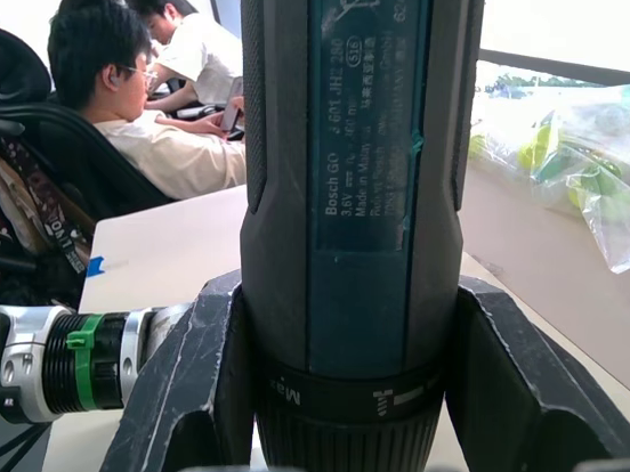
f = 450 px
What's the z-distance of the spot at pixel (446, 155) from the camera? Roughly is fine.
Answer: 0.06 m
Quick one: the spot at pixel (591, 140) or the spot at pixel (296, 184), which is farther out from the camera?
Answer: The spot at pixel (591, 140)
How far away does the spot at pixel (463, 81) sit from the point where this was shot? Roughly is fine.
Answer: 0.06 m
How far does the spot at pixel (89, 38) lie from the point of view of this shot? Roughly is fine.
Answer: 0.90 m
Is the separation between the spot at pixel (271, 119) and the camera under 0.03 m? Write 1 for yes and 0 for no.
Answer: 0
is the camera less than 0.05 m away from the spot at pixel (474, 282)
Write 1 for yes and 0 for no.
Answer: 0
